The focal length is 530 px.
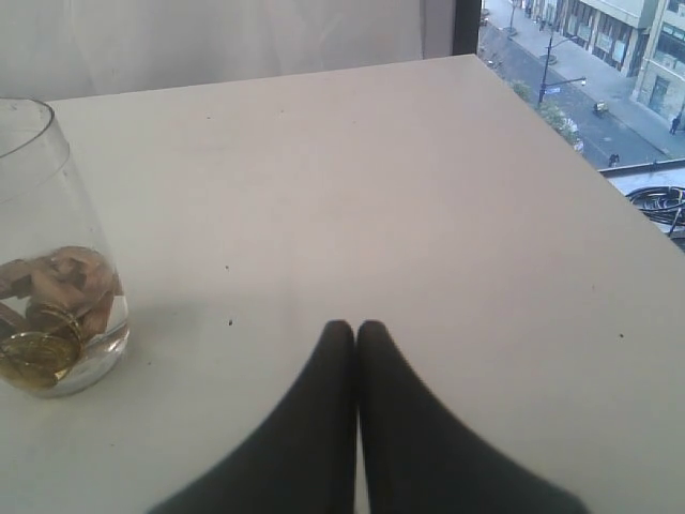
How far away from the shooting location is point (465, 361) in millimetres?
320

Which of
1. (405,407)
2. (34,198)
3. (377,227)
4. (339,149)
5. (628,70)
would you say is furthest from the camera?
(628,70)

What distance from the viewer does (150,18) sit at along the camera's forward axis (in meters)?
0.771

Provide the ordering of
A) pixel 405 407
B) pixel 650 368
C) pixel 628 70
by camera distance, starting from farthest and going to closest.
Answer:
pixel 628 70 > pixel 650 368 > pixel 405 407

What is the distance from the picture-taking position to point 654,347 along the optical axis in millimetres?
319

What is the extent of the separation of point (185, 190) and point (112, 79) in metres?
0.412

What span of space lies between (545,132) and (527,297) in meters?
0.258

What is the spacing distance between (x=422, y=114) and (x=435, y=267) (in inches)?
10.84

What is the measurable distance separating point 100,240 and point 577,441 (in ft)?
0.952

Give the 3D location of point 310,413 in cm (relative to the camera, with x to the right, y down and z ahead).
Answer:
(-0.4, 2.7, 7.9)

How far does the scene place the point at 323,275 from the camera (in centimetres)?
39.1

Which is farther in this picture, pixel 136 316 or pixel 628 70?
pixel 628 70

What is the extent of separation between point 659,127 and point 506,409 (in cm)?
216.6

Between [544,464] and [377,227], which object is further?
[377,227]

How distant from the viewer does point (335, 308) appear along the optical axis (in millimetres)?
363

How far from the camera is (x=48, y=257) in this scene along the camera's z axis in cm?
27.9

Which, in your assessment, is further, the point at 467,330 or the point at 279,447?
the point at 467,330

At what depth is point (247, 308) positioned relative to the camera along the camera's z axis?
1.210 feet

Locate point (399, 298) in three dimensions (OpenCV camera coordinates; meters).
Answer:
(0.041, 0.044, 0.367)

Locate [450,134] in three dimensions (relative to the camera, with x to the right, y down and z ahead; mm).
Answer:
(116, -108, 564)

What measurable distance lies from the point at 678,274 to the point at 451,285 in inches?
6.12

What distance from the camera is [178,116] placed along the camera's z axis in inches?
25.59

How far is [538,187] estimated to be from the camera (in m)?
0.469
